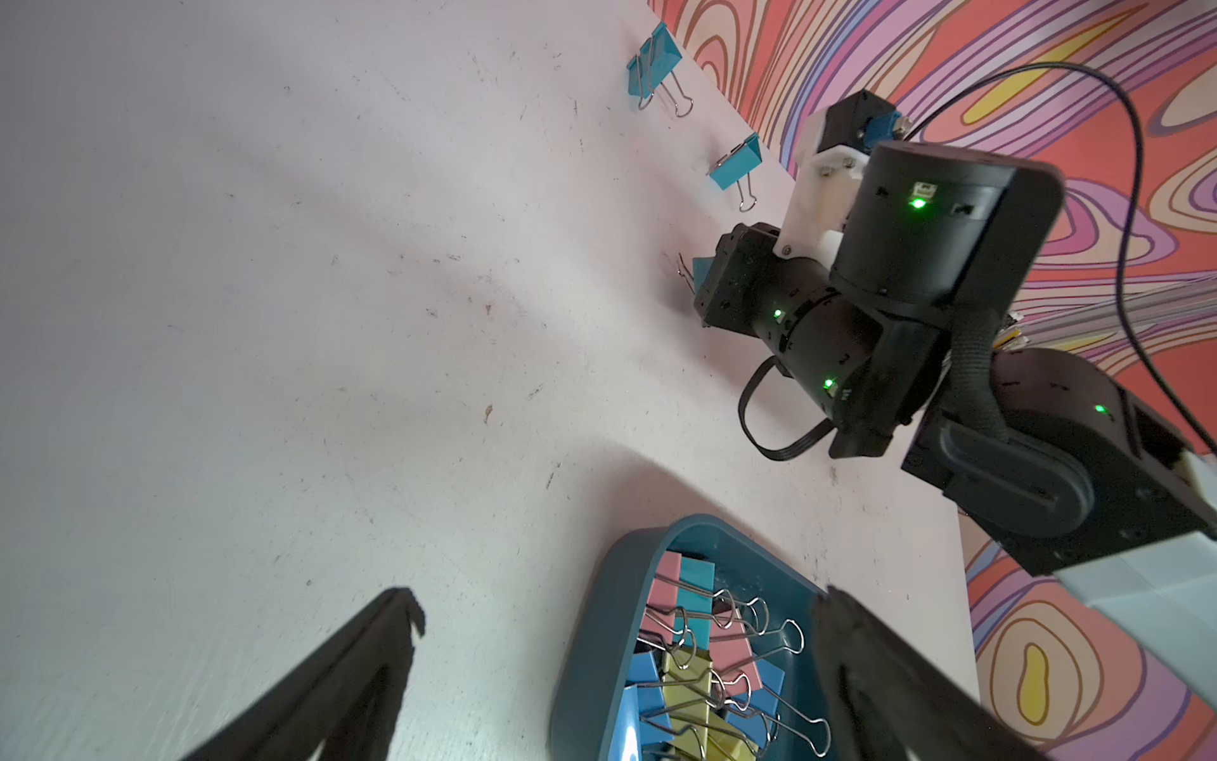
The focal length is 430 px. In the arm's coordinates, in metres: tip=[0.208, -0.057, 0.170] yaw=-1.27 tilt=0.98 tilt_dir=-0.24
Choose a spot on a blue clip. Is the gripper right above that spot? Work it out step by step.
Blue clip: pixel (656, 56)
Spot straight below the gripper: (420, 566)
Error right in the picture ≈ 0.138 m
Error up in the picture ≈ 0.391 m
Picture right, in the arm's axes = (cos(yaw), sin(yaw)) = (cos(-1.27), sin(-1.27)) = (0.296, -0.955)
Picture up, in the arm's axes = (-sin(yaw), cos(yaw)) = (0.955, 0.296)
Move = error right * picture right + error up * picture up = 0.138 * (0.296, -0.955) + 0.391 * (0.955, 0.296) = (0.414, -0.016) m
Goal = tip + move = (0.208, -0.057) + (0.414, -0.016) = (0.622, -0.073) m
Length of the move = sqrt(0.414^2 + (-0.016)^2) = 0.414 m
Lined up (within 0.02 m)? 0.414 >= 0.02, so no
